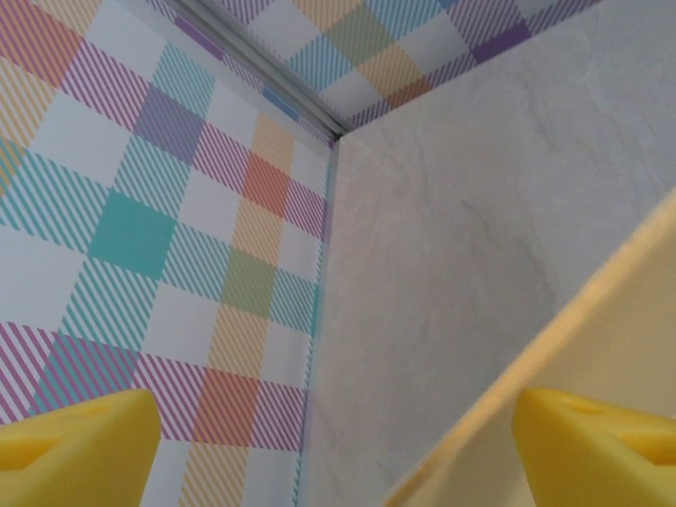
What's the z-distance of the surface at column 397, row 333 from the camera (centimetres)? Number only.
Answer:
55.4
Not the pixel distance, the real one: how far is the surface at column 165, row 316 from the surface at column 397, row 333 (centimetres)? Number only.
Answer:
29.7
Farther one, the surface at column 24, row 273 or the surface at column 156, row 31?
Answer:
surface at column 156, row 31
Guess how far the surface at column 90, row 428 is from the lens. (in centimetres) Number only.
Answer:
7.2
Depth order question: does the surface at column 578, row 26 come after the surface at column 571, row 399 going away from the camera? (yes/no)
Answer:
Yes
How far away from the viewer does the surface at column 165, row 316 sit (centimetres)? Number only.
Answer:
50.5
how far between the surface at column 90, row 428 and the surface at column 578, row 26
(in centimetres) Number only.
Answer:
68.6
Distance, the surface at column 156, row 31 to the surface at column 571, row 399 (centimetres)? Number only.
Answer:
69.8
